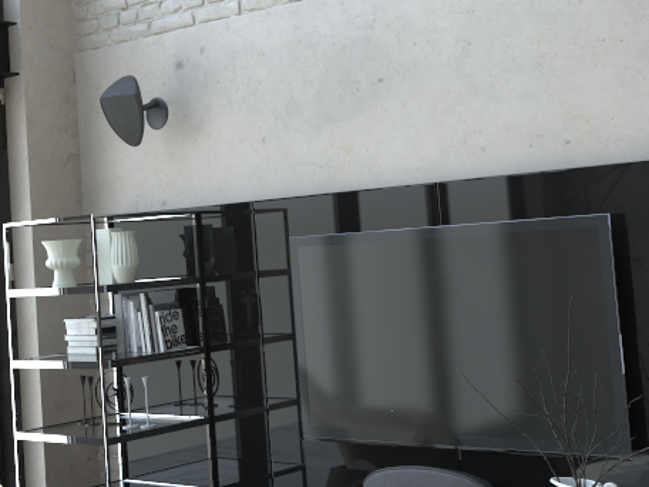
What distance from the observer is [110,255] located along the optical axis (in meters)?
5.15

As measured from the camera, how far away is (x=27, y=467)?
224 inches

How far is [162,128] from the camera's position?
5.50 metres

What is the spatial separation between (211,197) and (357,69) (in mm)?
924

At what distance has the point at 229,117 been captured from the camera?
17.2ft

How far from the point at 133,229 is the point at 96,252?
27.9 inches

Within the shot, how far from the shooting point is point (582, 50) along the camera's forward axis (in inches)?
168

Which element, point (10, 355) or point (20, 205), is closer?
point (10, 355)

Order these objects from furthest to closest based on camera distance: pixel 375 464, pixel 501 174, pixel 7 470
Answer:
1. pixel 7 470
2. pixel 375 464
3. pixel 501 174

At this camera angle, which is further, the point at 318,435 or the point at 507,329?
the point at 318,435

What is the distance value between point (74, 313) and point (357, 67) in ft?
6.18

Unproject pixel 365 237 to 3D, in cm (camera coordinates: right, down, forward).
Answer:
(15, -3, 466)

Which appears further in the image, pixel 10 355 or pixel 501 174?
pixel 10 355

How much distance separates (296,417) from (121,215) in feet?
3.42

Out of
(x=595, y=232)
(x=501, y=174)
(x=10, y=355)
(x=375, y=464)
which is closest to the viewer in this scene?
(x=595, y=232)

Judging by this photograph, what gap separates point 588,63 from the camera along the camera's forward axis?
13.9 feet

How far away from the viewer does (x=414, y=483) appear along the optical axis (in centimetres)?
435

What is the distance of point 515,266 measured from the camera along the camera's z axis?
428 cm

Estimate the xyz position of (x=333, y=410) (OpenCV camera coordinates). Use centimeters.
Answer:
(3, 62, 478)

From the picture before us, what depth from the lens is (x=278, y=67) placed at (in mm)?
5080

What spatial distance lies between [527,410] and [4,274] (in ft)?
8.35

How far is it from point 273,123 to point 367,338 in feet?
3.30

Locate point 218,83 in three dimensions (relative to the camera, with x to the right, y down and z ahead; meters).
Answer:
(-0.45, -0.68, 5.29)
